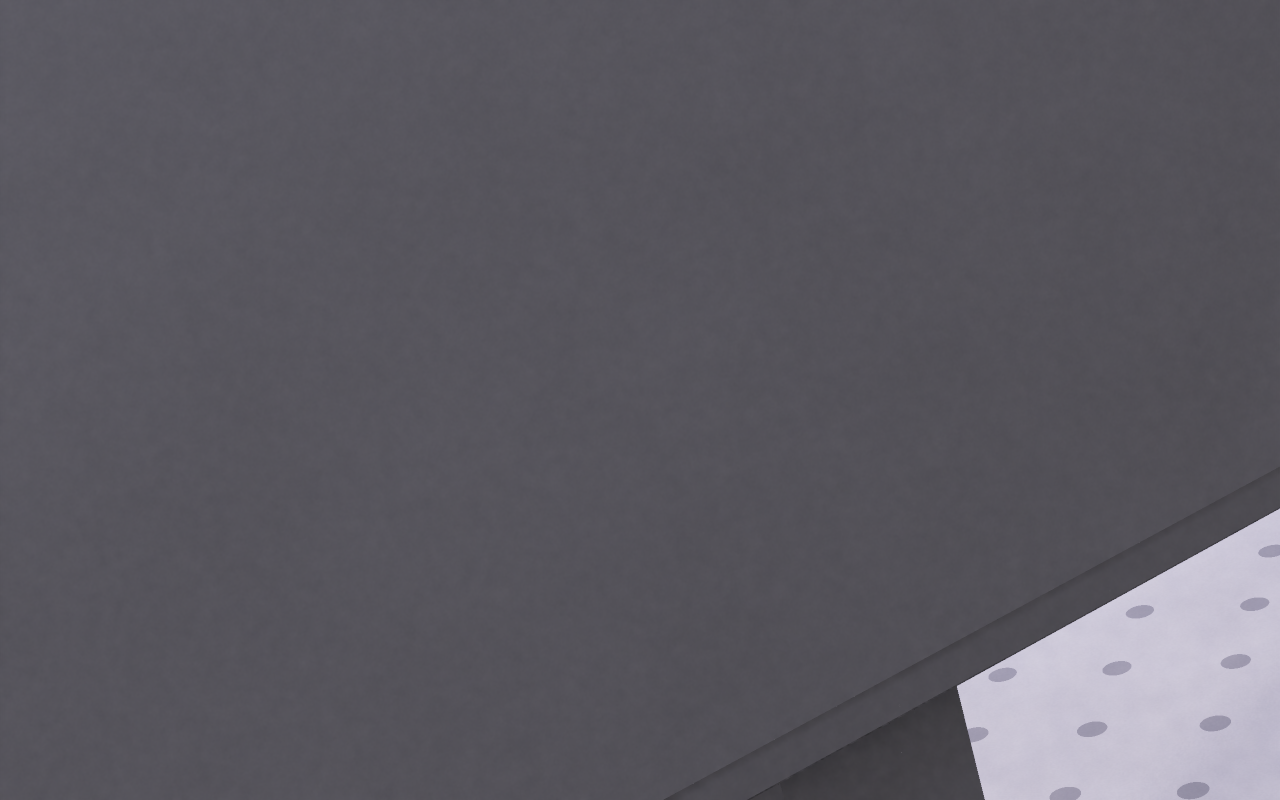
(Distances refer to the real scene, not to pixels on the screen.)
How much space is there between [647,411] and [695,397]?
0.013 meters

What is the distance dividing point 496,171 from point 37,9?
0.343 feet

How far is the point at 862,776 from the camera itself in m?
0.648

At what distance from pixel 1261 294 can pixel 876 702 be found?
0.149 m

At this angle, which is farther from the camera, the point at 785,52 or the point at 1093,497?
the point at 1093,497

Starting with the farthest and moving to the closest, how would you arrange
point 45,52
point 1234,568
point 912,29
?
point 1234,568
point 912,29
point 45,52

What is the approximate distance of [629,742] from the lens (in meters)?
0.600

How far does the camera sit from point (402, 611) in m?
0.565

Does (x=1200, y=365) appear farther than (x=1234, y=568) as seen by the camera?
No

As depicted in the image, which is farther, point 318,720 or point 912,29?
point 912,29

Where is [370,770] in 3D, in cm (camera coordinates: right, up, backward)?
(-5.8, -8.0, -56.7)

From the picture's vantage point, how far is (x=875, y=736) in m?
0.648

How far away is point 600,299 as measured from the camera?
1.891ft

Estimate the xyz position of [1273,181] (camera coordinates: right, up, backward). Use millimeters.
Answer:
(161, 56, -670)

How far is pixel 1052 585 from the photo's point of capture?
2.151 feet

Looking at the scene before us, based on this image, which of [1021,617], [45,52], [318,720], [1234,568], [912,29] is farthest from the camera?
[1234,568]

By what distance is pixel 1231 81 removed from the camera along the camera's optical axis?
25.88 inches

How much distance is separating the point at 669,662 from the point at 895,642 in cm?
6.3

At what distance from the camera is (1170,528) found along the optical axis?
0.673 meters

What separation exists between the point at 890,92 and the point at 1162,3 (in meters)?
0.083

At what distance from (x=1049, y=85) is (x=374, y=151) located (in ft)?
0.579

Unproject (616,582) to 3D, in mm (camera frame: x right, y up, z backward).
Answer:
(-5, -41, -591)

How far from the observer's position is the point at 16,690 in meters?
0.524
